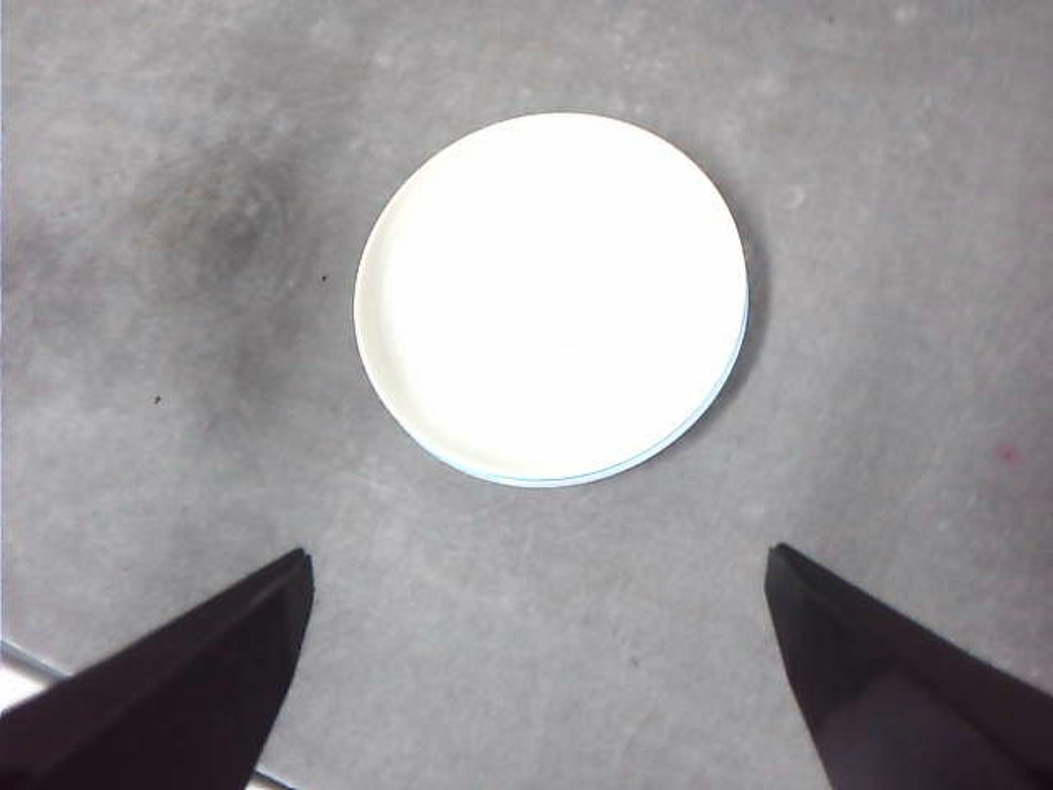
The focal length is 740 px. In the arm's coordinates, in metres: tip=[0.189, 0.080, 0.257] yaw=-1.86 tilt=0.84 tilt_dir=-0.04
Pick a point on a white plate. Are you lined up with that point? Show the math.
White plate: at (550, 288)
Where the gripper would land, going straight down: (677, 679)
Offset right in the picture ≈ -0.055 m
Offset up in the picture ≈ 0.203 m
Picture right, in the arm's axes = (cos(yaw), sin(yaw)) = (cos(-1.86), sin(-1.86)) = (-0.285, -0.958)
Picture up, in the arm's axes = (-sin(yaw), cos(yaw)) = (0.958, -0.285)
Move = offset right * picture right + offset up * picture up = -0.055 * (-0.285, -0.958) + 0.203 * (0.958, -0.285) = (0.210, -0.005) m
New position = tip + move = (0.189, 0.080) + (0.210, -0.005) = (0.399, 0.075) m
Length of the move = sqrt(0.210^2 + (-0.005)^2) = 0.210 m
Lined up (within 0.02 m)? 0.210 >= 0.02, so no
